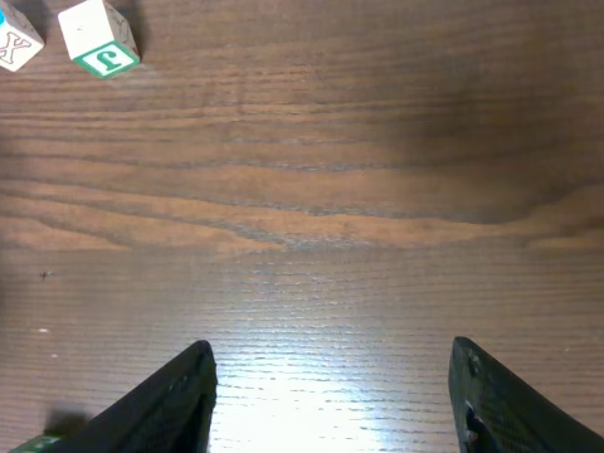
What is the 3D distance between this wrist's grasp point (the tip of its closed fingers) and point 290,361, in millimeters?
153

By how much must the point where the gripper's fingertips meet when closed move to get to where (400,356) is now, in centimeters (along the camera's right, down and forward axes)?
(5.1, 4.0, 13.5)

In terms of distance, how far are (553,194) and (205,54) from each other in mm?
225

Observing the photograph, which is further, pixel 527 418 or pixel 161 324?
pixel 161 324

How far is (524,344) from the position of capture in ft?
0.713

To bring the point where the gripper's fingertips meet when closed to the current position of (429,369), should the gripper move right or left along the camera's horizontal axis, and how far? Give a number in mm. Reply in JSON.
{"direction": "right", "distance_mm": 67}

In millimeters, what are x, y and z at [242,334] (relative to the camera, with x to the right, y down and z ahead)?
(-36, 64, 247)

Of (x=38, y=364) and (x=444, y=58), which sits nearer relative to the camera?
(x=444, y=58)

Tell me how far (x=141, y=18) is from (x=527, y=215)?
27.1 centimetres

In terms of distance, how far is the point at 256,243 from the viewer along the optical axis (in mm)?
249

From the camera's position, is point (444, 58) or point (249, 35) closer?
point (444, 58)

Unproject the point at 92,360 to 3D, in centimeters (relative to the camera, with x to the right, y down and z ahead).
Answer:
(-13.2, 8.5, 26.4)

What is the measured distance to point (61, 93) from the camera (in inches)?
11.02

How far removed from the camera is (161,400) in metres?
0.068

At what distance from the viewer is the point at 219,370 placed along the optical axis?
0.249 m

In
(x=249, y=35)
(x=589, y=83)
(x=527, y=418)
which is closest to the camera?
(x=527, y=418)

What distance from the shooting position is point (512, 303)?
0.220m

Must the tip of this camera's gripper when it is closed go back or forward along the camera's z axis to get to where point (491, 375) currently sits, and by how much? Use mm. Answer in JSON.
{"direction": "back", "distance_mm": 21}

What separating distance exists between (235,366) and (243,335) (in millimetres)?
19

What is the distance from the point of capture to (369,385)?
0.232 m

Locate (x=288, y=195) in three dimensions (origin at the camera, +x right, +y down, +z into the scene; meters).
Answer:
(-0.008, -0.019, 0.247)

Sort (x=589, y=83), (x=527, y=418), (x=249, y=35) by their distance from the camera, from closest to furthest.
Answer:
1. (x=527, y=418)
2. (x=589, y=83)
3. (x=249, y=35)

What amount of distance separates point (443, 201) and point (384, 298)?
0.214ft

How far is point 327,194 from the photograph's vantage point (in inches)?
9.56

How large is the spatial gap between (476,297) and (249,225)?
5.43 inches

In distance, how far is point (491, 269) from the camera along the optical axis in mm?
223

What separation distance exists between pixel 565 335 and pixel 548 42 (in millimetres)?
166
